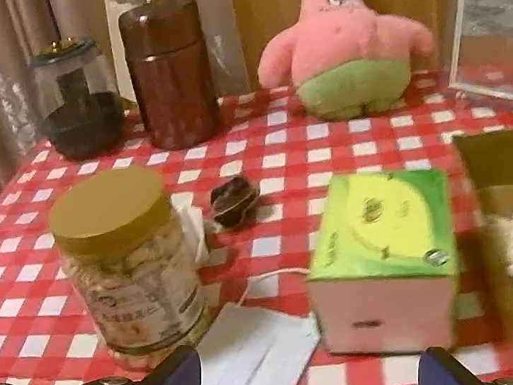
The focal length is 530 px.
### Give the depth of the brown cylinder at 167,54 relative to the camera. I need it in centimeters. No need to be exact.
65

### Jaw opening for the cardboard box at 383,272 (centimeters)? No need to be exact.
10

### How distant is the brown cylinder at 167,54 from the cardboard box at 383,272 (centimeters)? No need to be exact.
46

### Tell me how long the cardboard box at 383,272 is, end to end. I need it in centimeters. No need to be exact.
14

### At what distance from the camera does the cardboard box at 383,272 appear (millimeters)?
337

